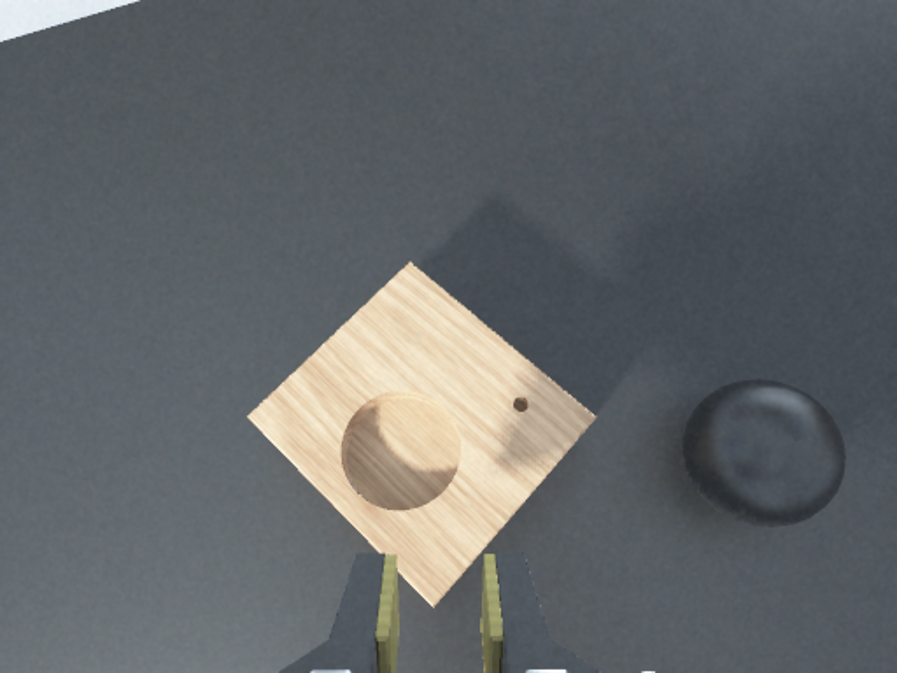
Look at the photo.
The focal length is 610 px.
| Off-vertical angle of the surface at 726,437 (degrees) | 43 degrees |
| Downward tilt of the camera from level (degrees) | 69 degrees |
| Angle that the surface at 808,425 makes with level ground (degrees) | 16 degrees |
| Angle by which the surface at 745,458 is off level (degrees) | 38 degrees |
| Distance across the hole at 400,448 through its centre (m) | 0.03 m |
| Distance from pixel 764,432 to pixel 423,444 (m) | 0.09 m |
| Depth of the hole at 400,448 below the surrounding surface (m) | 0.01 m |
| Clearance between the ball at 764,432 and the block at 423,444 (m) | 0.03 m |
